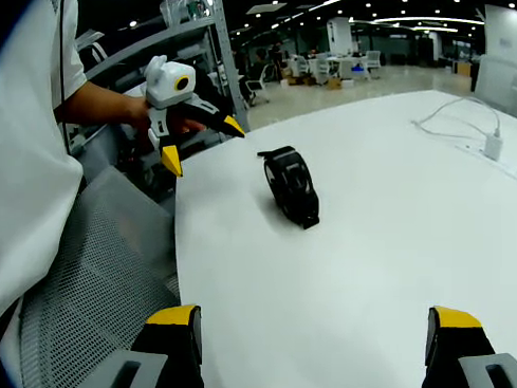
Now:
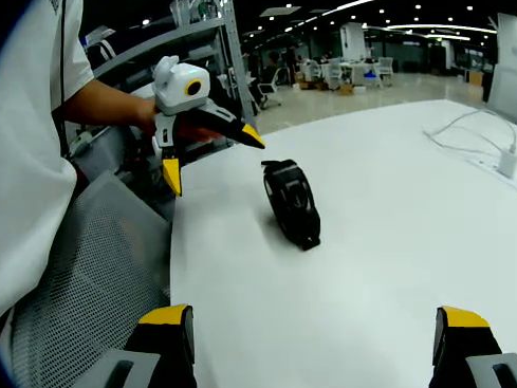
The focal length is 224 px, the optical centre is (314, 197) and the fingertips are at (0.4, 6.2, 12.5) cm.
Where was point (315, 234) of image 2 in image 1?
[314, 213]
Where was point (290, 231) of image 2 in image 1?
[291, 211]
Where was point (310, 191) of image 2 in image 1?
[308, 173]
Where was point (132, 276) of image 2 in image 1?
[138, 266]
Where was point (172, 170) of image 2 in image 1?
[172, 154]
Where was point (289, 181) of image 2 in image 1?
[289, 164]
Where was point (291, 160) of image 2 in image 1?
[289, 146]
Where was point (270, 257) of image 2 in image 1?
[271, 238]
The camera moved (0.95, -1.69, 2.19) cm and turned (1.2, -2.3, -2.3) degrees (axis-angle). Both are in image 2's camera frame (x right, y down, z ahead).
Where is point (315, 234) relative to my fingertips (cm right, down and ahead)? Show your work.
Same point in image 1: (314, 213)
Lens distortion: small
With the camera's turn undone = (314, 213) rotated by (-1.2, 2.3, 2.3) degrees = (322, 218)
Parallax in y = 218 - 234 = -16 px
Pixels from centre = 218 - 197 = 21 px
Depth = (focal length * move down - pixels from centre * move ahead) / parallax = (224 * (-1.69) - 21 * 2.19) / (-16) = (-378.56 - 45.99) / (-16) = -424.55 / (-16) = 26.5 cm
Right of the camera = (x - centre x) * depth / focal length = (315 - 314) * 26.5 / 224 = 0.1 cm
Down from the camera = (y - centre y) * depth / focal length = (234 - 197) * 26.5 / 224 = 4.4 cm
Offset = (right, down, depth) - fingertips = (0.1, 4.4, 26.5) - (0.4, 6.2, 12.5) = (-0.3, -1.8, 14.0) cm
Between the fingers? no
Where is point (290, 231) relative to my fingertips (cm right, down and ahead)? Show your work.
Same point in image 1: (291, 211)
Lens distortion: small
With the camera's turn undone = (291, 211) rotated by (-1.2, 2.3, 2.3) degrees = (299, 215)
Parallax in y = 215 - 231 = -16 px
Pixels from centre = 215 - 197 = 18 px
Depth = (focal length * move down - pixels from centre * move ahead) / parallax = (224 * (-1.69) - 18 * 2.19) / (-16) = (-378.56 - 39.42) / (-16) = -417.98 / (-16) = 26.1 cm
Right of the camera = (x - centre x) * depth / focal length = (290 - 314) * 26.1 / 224 = -2.8 cm
Down from the camera = (y - centre y) * depth / focal length = (231 - 197) * 26.1 / 224 = 4.0 cm
Offset = (right, down, depth) - fingertips = (-2.8, 4.0, 26.1) - (0.4, 6.2, 12.5) = (-3.2, -2.2, 13.6) cm
Between the fingers? no
